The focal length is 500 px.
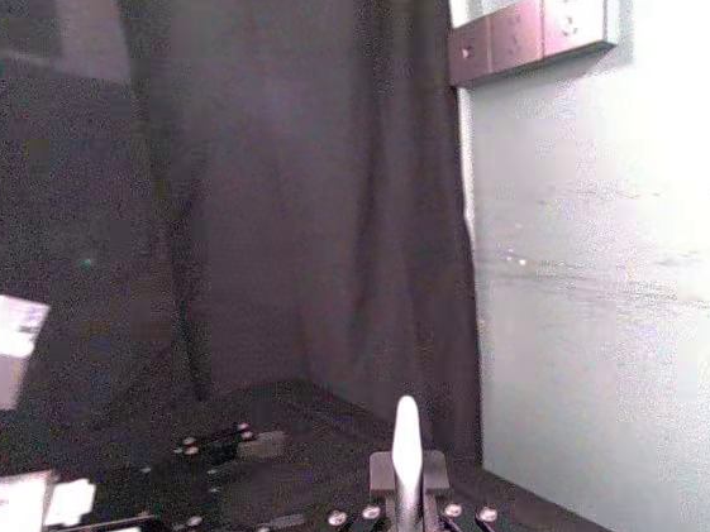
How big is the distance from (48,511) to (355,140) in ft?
2.167

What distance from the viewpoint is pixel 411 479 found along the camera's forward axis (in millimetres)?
141

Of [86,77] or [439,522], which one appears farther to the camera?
[86,77]

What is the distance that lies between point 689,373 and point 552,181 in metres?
0.325

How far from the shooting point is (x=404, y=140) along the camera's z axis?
843 millimetres

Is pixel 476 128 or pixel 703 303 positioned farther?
pixel 476 128

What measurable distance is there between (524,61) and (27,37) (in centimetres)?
65.4

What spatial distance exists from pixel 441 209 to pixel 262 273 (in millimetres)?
320

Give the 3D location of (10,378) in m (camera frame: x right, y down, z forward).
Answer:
(-0.161, 0.053, 0.235)

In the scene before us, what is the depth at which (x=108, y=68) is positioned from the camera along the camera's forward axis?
26.72 inches

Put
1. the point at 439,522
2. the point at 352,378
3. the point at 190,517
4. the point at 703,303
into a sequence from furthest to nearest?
the point at 352,378 > the point at 703,303 > the point at 190,517 > the point at 439,522

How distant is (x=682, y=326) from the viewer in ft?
2.044

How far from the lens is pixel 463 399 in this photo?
34.56 inches

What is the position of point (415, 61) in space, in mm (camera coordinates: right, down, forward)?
(100, -337, 823)

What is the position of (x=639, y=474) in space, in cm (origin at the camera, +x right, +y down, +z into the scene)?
(41.3, 30.3, 69.4)

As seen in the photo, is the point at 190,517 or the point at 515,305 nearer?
the point at 190,517

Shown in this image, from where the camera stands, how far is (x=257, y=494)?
0.527 m

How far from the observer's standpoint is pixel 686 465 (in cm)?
64.0

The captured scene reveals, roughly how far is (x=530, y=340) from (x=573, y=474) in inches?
8.88

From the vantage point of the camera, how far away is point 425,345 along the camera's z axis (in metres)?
0.891

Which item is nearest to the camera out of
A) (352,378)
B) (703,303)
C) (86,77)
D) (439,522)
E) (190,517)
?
(439,522)

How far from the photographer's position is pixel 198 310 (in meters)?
0.781

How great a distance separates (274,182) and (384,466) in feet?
2.280
